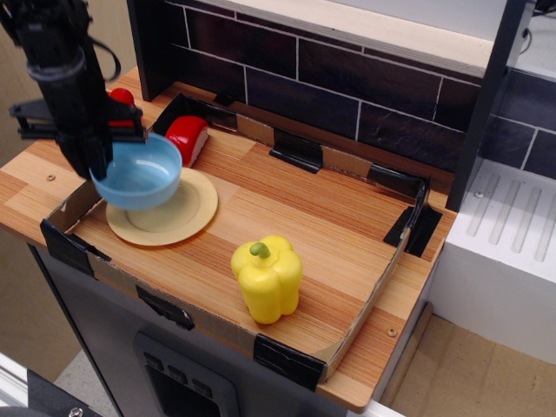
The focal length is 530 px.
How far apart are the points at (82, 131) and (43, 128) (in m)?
0.031
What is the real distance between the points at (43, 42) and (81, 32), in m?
0.025
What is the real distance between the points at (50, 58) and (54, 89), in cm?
2.6
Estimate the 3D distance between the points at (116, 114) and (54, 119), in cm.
4.6
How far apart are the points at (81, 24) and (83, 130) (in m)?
0.087
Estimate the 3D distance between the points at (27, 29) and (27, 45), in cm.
1.2
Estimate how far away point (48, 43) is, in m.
0.342
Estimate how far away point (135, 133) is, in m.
0.410
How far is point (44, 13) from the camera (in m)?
0.340
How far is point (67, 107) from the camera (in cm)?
38.3
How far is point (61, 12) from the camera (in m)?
0.341
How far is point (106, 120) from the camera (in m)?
0.394
